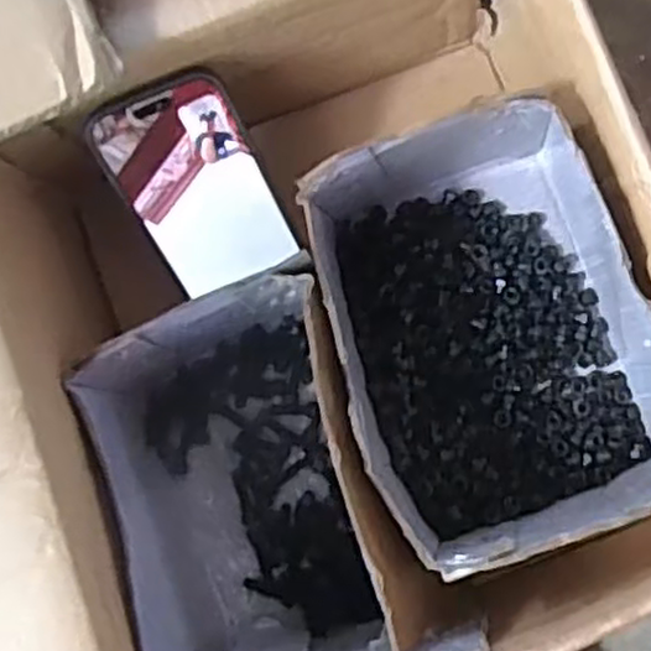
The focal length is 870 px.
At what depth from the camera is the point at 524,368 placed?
0.49m

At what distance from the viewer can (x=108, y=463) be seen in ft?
1.45

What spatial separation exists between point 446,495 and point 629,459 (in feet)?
0.35

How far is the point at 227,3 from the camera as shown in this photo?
412mm

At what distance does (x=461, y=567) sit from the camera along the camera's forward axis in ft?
1.34

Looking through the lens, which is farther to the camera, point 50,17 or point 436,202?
point 436,202

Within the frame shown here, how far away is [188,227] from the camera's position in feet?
1.65

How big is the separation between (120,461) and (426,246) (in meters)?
0.20

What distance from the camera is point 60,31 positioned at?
0.39m

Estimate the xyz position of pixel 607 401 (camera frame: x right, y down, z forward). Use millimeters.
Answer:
(163, 44, 488)

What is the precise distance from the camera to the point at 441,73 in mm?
524

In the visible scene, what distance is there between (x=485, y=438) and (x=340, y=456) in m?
0.10

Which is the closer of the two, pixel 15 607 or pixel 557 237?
pixel 15 607

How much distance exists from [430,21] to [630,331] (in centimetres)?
21.2

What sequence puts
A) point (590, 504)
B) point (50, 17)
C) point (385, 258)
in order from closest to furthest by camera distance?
point (50, 17), point (590, 504), point (385, 258)

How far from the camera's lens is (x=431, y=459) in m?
0.48

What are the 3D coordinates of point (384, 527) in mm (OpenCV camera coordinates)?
(30, 96, 425)

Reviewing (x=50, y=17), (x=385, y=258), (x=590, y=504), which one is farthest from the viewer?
(x=385, y=258)

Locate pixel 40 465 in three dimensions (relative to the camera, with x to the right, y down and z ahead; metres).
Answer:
(-0.121, 0.059, 0.403)

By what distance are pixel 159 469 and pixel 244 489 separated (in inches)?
1.91

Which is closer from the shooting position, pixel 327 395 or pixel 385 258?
pixel 327 395

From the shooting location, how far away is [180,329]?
1.471ft

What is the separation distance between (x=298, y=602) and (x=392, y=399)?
128 mm
